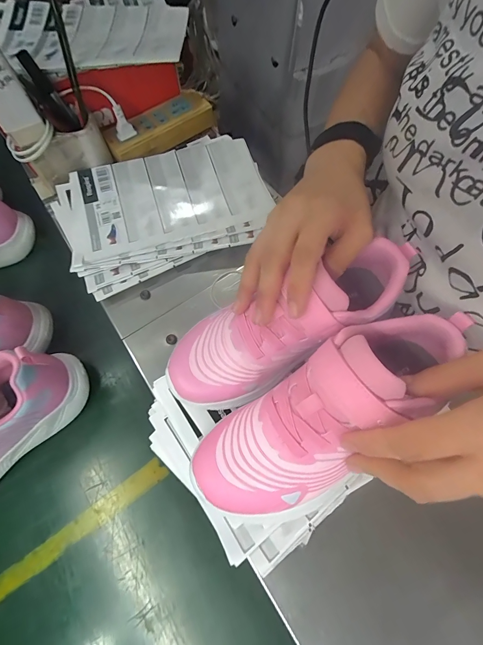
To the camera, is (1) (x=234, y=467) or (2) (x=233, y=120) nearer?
(1) (x=234, y=467)

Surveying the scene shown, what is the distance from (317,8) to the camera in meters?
0.583

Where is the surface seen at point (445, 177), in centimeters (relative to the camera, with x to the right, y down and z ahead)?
(13.2, -9.4, 20.2)

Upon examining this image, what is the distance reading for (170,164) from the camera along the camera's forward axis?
41.2 cm

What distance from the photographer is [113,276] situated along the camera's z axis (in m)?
0.359

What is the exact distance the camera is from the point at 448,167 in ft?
0.648

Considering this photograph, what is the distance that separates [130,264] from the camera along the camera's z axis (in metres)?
0.363

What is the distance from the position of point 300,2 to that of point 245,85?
29.6 cm

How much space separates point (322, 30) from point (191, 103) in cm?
41.8

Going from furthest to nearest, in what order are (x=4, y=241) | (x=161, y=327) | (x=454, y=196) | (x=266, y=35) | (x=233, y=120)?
(x=233, y=120) > (x=266, y=35) > (x=4, y=241) > (x=161, y=327) > (x=454, y=196)

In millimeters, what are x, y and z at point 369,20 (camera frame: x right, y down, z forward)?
(269, -635, 647)

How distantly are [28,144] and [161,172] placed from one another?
6.00 inches

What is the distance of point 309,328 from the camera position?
23.7 cm

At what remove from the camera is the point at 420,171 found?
0.214 m

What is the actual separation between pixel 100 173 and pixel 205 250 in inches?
7.17

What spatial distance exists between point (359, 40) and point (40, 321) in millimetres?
846

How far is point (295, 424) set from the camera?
218 millimetres

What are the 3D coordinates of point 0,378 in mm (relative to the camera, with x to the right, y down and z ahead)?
(-244, 56, 312)

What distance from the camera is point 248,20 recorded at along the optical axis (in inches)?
28.98

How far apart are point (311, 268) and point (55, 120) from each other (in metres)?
0.361

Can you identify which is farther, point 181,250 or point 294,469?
point 181,250

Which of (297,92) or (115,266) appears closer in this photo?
(115,266)

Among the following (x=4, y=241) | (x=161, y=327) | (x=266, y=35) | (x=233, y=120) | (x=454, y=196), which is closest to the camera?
(x=454, y=196)
